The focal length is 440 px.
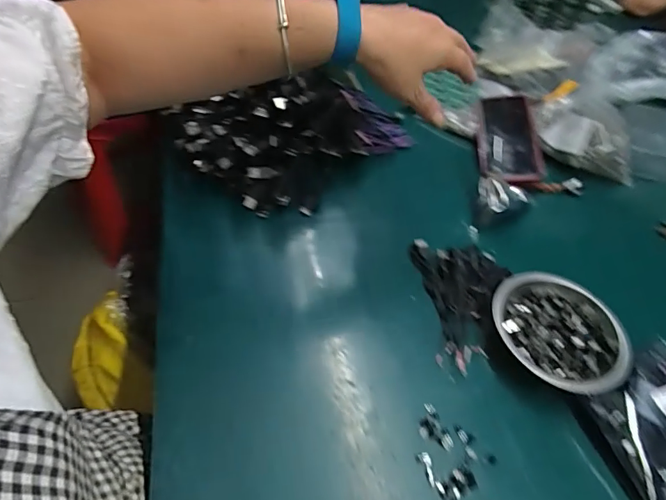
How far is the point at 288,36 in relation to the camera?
345 millimetres

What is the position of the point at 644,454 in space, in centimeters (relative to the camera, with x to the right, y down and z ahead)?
(26.5, 17.4, 37.5)

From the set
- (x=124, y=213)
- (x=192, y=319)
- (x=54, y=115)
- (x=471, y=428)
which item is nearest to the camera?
(x=54, y=115)

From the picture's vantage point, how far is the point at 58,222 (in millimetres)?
1224

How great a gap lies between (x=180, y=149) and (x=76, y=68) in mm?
281

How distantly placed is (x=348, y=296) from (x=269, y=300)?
87 millimetres

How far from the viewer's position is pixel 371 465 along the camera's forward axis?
1.229 feet

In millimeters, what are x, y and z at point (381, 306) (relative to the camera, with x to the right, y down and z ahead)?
(53, 62, 486)

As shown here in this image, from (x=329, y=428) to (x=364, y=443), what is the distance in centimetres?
3.3

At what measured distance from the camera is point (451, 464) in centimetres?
38.1

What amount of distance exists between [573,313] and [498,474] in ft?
0.655

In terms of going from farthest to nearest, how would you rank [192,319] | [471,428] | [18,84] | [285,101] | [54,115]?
[285,101] → [192,319] → [471,428] → [54,115] → [18,84]

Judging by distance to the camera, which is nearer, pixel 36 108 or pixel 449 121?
pixel 36 108

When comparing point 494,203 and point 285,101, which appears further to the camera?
point 494,203

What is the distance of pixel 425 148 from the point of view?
27.36 inches

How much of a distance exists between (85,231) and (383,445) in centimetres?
115.8

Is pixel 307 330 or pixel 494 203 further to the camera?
pixel 494 203

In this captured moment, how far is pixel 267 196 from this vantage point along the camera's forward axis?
550 millimetres

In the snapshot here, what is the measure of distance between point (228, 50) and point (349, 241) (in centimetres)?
26.5

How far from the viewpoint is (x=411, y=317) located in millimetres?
480

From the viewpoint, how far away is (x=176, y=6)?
0.332 metres

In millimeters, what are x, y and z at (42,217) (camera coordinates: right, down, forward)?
(-793, -87, 1213)

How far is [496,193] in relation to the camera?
22.69 inches
